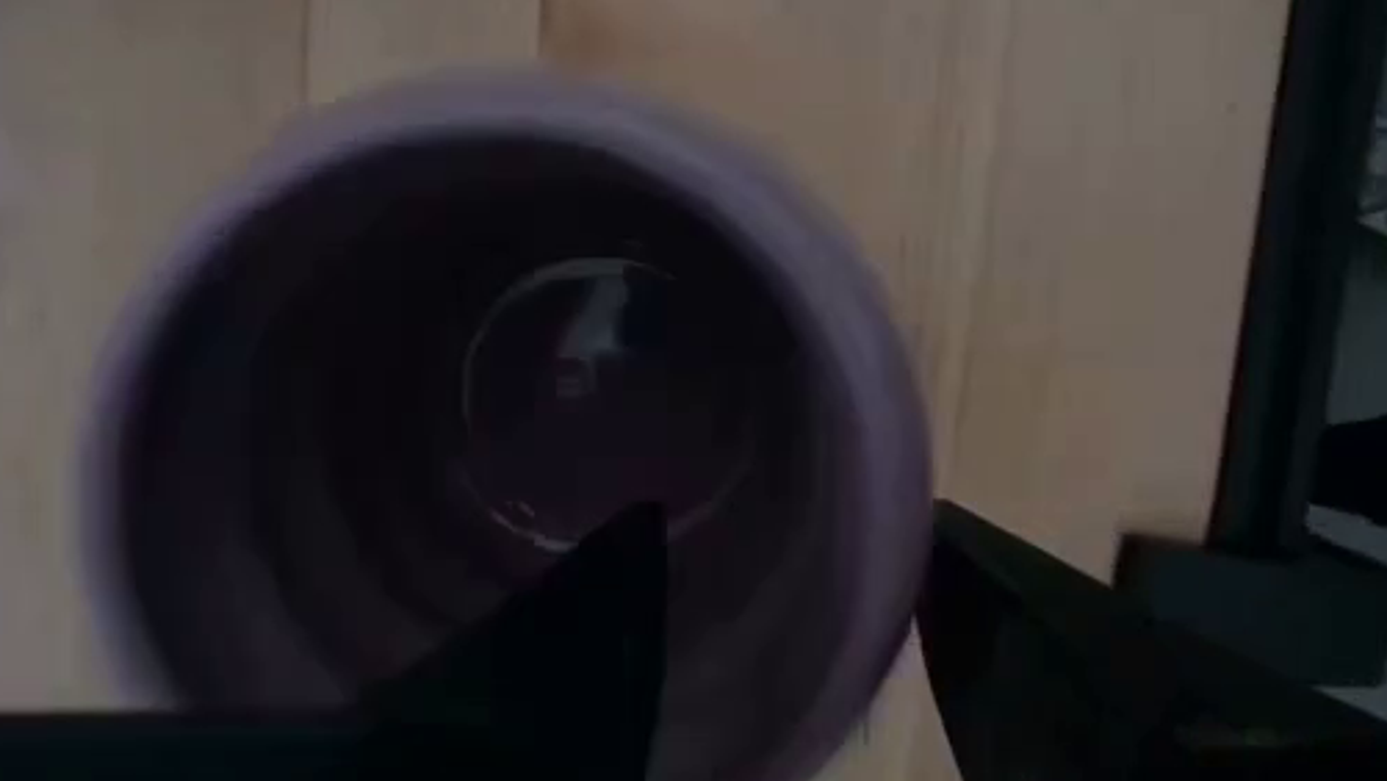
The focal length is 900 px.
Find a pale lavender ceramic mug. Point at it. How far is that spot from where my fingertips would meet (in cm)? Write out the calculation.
Where the fingertips would meet: at (801, 544), depth: about 11.0 cm
Pale lavender ceramic mug: at (510, 314), depth: about 16.4 cm
Ahead = object depth - fingertip depth = 16.4 - 11.0 = 5.4 cm
Right of the fingertips: about -4.8 cm
Down from the fingertips: about -3.2 cm
Distance = sqrt(ahead^2 + right^2 + down^2) = sqrt(5.4^2 + (-4.8)^2 + (-3.2)^2) = 7.9 cm
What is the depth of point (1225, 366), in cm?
20.1
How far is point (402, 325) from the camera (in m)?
0.139
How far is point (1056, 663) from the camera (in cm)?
6.9
